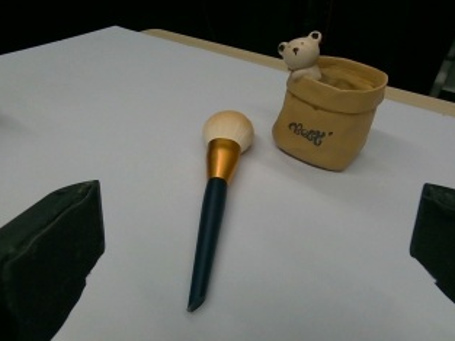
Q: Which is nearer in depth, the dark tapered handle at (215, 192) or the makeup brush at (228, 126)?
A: It's the dark tapered handle.
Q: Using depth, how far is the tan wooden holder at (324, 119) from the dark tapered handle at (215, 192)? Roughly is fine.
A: I get 10 cm.
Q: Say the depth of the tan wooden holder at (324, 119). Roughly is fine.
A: Around 25 cm.
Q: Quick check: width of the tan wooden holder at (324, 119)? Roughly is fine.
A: I'd estimate 7 cm.
